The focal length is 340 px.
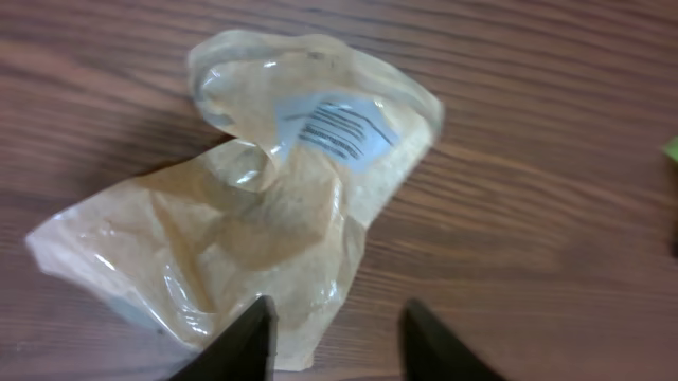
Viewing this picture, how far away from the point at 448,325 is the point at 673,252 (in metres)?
0.204

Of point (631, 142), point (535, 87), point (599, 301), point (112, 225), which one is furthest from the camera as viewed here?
point (599, 301)

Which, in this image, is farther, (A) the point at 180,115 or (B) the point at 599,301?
(B) the point at 599,301

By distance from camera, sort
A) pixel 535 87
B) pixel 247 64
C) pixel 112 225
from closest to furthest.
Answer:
pixel 112 225 < pixel 247 64 < pixel 535 87

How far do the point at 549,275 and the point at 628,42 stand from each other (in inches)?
6.77

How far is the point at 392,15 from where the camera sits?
195mm

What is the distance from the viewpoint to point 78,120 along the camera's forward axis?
17.4cm

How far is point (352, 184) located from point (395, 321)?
120mm

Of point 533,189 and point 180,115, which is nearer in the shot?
point 180,115

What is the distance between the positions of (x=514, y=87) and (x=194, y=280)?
217 mm

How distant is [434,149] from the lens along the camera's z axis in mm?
218

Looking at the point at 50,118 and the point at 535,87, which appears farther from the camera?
the point at 535,87

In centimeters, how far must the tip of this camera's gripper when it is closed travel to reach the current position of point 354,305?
14.2

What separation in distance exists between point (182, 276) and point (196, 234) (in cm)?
1.9

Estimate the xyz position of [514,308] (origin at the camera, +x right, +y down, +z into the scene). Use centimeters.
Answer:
(13.5, 9.1, 25.9)

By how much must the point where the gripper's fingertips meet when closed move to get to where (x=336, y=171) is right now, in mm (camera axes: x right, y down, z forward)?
(0, -43, 73)

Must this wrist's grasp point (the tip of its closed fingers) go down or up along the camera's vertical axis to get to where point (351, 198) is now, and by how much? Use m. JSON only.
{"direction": "up", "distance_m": 0.030}

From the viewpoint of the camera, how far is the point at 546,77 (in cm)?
22.4

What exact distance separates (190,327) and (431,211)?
156 mm

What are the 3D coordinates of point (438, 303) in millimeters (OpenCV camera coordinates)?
(72, 81, 243)

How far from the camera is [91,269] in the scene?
0.130 metres

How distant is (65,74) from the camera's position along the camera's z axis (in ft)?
0.553

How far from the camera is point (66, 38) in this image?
0.166 metres

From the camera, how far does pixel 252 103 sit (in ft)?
0.500

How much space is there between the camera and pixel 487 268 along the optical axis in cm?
24.6

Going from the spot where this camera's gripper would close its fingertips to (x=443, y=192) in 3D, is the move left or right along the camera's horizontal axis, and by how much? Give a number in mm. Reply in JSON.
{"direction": "right", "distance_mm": 71}

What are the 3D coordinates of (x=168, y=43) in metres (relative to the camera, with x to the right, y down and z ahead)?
(-0.086, -0.075, 0.175)
